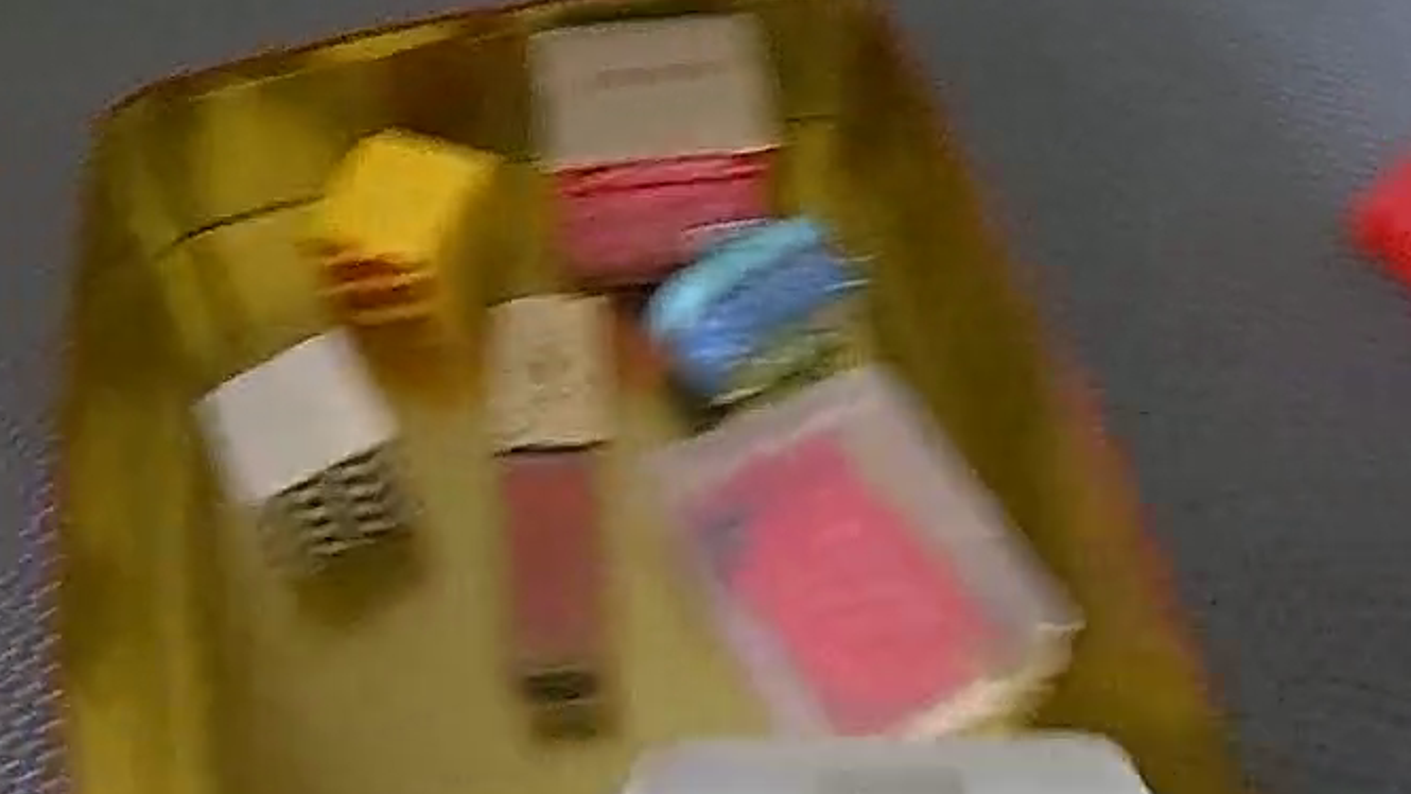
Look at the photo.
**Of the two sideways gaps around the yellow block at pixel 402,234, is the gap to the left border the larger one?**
No.

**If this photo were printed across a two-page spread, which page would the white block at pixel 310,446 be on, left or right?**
Left.

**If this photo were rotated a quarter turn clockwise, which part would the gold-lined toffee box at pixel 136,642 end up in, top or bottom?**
Top.

